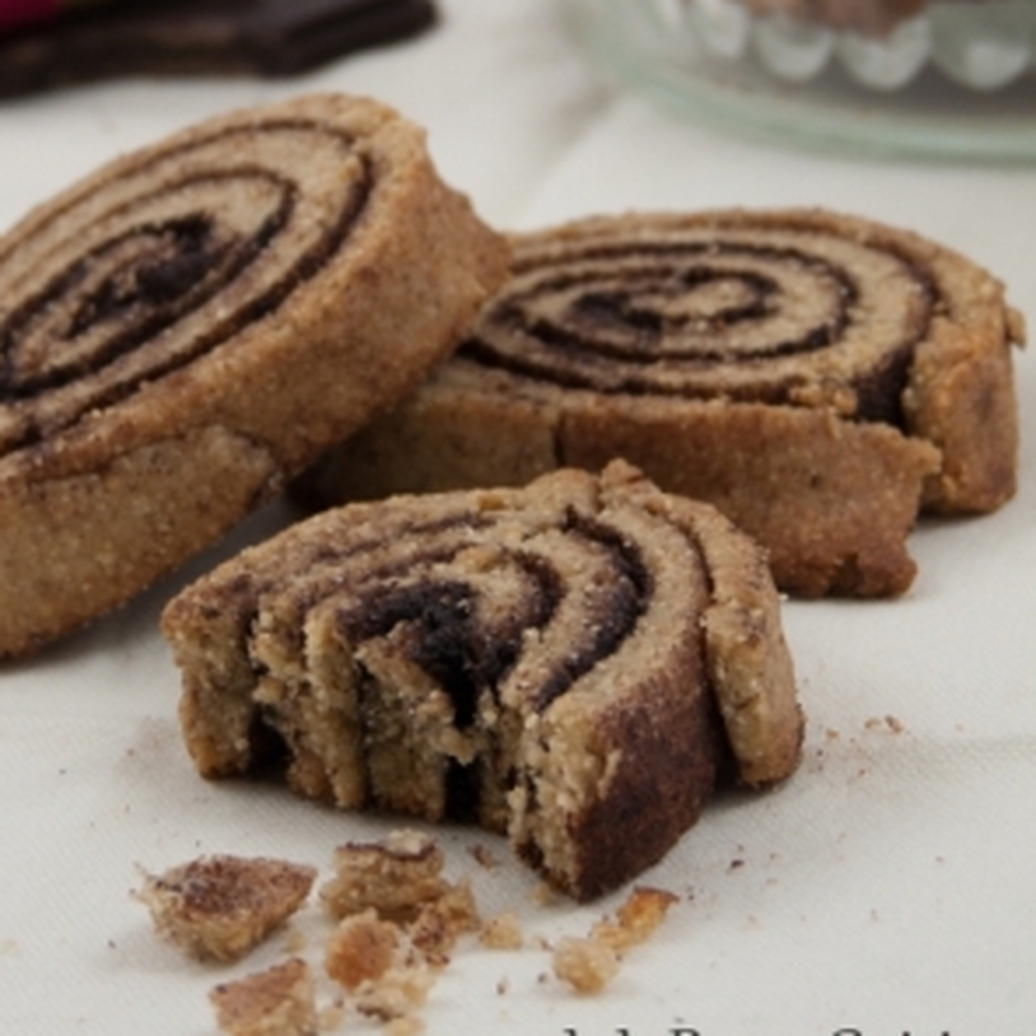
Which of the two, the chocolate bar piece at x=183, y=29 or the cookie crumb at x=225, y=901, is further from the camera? the chocolate bar piece
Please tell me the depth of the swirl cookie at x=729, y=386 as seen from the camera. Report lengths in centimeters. about 30.9 cm
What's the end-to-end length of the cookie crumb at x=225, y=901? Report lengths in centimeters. about 1.0 cm
